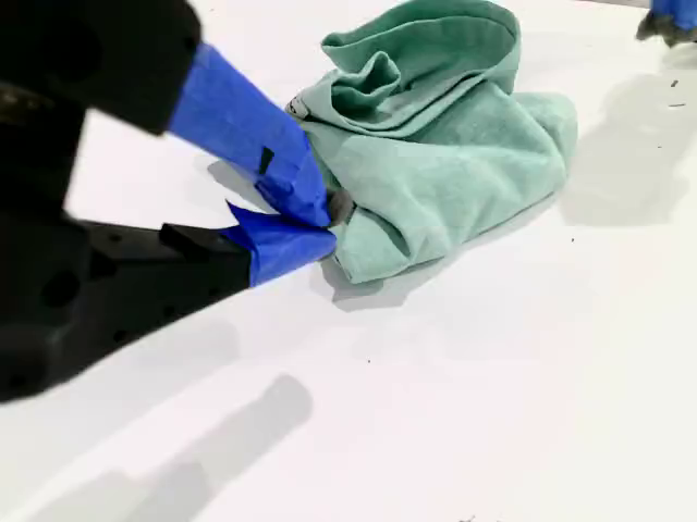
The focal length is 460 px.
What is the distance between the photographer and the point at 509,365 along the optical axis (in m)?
0.159

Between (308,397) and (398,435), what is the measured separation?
3.1 centimetres

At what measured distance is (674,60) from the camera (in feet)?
1.219

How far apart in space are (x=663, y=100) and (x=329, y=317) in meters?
0.287

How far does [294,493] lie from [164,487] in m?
0.035

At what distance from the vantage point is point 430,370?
0.158 meters

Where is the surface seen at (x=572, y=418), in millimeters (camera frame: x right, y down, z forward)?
(60, 55, 144)

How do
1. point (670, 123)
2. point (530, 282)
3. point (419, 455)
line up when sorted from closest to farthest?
point (419, 455) → point (530, 282) → point (670, 123)

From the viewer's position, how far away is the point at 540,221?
22.0 centimetres

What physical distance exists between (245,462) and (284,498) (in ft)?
0.052

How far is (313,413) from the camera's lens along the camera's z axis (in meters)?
0.146

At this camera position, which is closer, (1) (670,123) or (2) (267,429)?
(2) (267,429)

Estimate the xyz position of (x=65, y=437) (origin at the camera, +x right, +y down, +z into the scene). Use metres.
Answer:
(-0.088, 0.059, 0.139)

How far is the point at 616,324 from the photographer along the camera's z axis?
172 millimetres

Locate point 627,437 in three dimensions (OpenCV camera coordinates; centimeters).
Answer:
(7.4, 5.9, 13.9)

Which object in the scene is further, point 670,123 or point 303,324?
point 670,123

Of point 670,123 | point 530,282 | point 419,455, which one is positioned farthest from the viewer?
point 670,123

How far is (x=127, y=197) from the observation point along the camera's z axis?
0.763 ft

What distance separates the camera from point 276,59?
37.4 cm

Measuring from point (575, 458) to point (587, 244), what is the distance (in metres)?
0.106

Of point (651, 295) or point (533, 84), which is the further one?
point (533, 84)

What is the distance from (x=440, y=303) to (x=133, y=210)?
0.498 ft

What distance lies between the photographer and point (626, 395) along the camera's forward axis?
14.9cm
